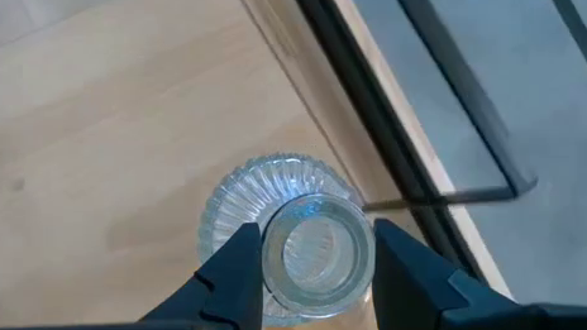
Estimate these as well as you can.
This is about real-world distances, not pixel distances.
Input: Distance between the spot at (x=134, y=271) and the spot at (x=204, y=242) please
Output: That's roughly 120mm.
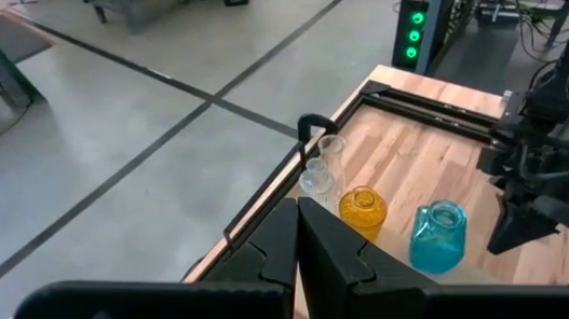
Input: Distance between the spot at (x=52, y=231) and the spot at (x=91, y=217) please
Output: That's roughly 198mm.
